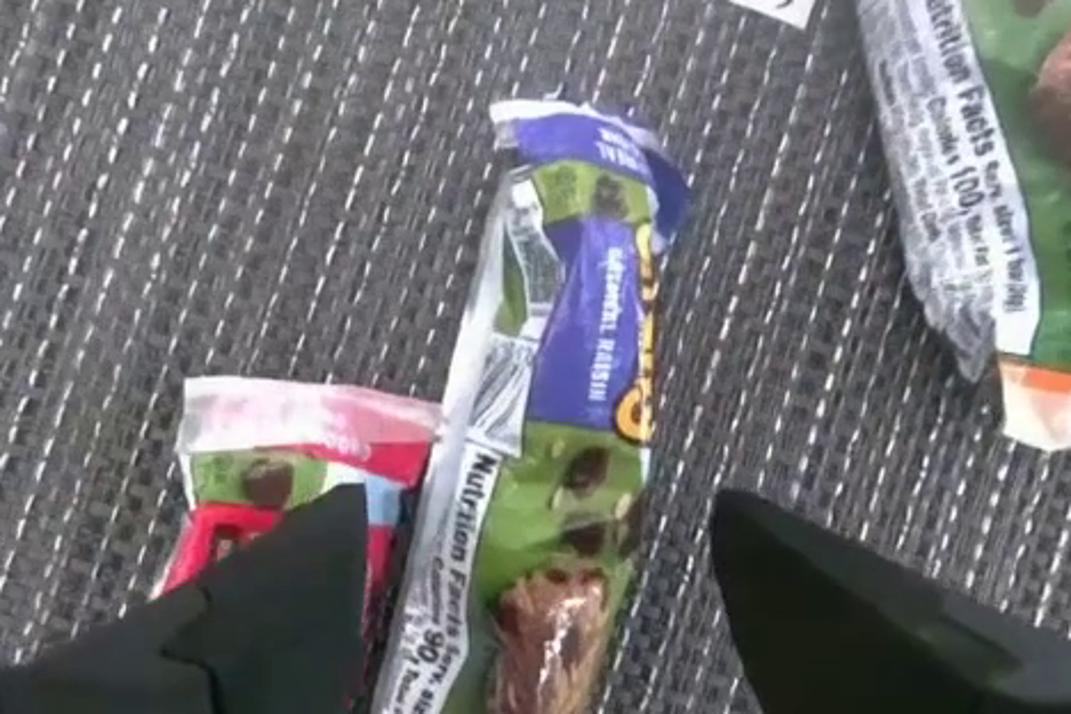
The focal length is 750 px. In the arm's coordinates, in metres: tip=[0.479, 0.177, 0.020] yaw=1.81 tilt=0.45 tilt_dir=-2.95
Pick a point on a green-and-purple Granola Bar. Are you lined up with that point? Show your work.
Green-and-purple Granola Bar: at (548, 570)
Where the gripper would land: (548, 536)
Error right in the image ≈ 0.000 m
Error up in the image ≈ -0.005 m
Image right, in the arm's axes = (cos(yaw), sin(yaw)) = (cos(1.81), sin(1.81)) = (-0.237, 0.972)
Image up, in the arm's axes = (-sin(yaw), cos(yaw)) = (-0.972, -0.237)
Move = error right × image right + error up × image up = 0.000 × (-0.237, 0.972) + (-0.005) × (-0.972, -0.237) = (0.005, 0.001) m
Goal = tip + move = (0.479, 0.177) + (0.005, 0.001) = (0.484, 0.178) m
Distance to move = √(0.005² + 0.001²) = 0.005 m
Lined up (within 0.02 m)? 0.005 < 0.02, so yes
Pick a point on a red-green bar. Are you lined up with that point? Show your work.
Red-green bar: at (273, 454)
Where the gripper would land: (548, 536)
Error right in the image ≈ -0.039 m
Error up in the image ≈ 0.012 m
Image right, in the arm's axes = (cos(yaw), sin(yaw)) = (cos(1.81), sin(1.81)) = (-0.237, 0.972)
Image up, in the arm's axes = (-sin(yaw), cos(yaw)) = (-0.972, -0.237)
Move = error right × image right + error up × image up = -0.039 × (-0.237, 0.972) + 0.012 × (-0.972, -0.237) = (-0.002, -0.041) m
Goal = tip + move = (0.479, 0.177) + (-0.002, -0.041) = (0.477, 0.136) m
Distance to move = √((-0.002)² + (-0.041)²) = 0.041 m
Lined up (within 0.02 m)? 0.041 ≥ 0.02, so no
